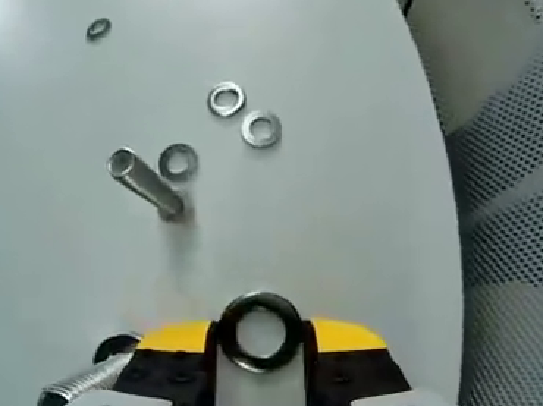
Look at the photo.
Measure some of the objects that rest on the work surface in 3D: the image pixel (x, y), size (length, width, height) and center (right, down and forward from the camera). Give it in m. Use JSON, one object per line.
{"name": "metal cylinder", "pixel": [124, 166], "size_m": [0.012, 0.008, 0.062], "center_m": [-0.042, -0.002, 0.108]}

